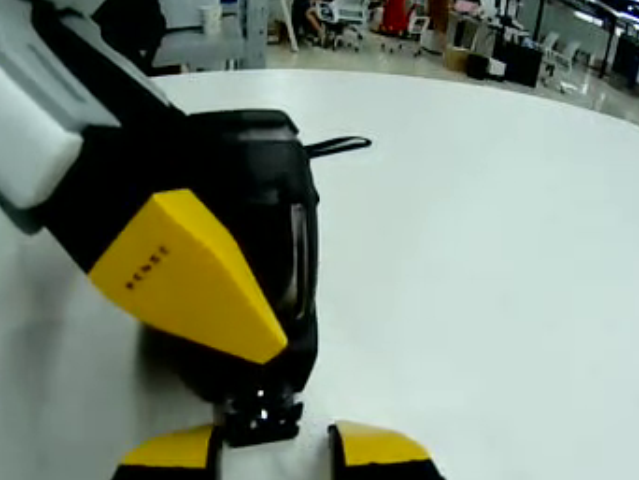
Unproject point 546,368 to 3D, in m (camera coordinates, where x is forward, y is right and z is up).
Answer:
(0.155, 0.107, -0.057)

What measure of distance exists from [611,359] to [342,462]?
166 mm

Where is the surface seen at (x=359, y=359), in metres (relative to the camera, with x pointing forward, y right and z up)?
(0.153, 0.017, -0.048)

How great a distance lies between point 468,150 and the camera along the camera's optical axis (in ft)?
1.142

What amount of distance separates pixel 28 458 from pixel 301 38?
14.238ft

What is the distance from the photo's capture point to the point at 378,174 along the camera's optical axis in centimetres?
28.4

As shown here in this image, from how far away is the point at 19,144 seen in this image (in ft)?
0.188

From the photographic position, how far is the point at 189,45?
839mm

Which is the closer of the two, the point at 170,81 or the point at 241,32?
the point at 170,81

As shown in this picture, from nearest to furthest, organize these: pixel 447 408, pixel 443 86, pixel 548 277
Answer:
pixel 447 408
pixel 548 277
pixel 443 86

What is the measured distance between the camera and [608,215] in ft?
0.953

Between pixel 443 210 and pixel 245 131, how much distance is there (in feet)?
0.572

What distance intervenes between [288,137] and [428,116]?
1.111ft

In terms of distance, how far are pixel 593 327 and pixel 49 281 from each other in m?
0.292

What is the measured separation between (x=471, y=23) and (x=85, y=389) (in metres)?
4.693

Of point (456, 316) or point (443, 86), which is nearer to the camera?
point (456, 316)

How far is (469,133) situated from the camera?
388 millimetres

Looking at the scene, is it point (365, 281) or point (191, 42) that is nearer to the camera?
point (365, 281)

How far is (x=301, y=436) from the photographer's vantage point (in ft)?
0.406

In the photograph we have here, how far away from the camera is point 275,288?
115 millimetres

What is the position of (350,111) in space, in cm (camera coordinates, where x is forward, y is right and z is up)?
(39.5, 3.4, 13.4)

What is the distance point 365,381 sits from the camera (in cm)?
14.5

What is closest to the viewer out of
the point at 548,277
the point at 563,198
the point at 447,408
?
the point at 447,408
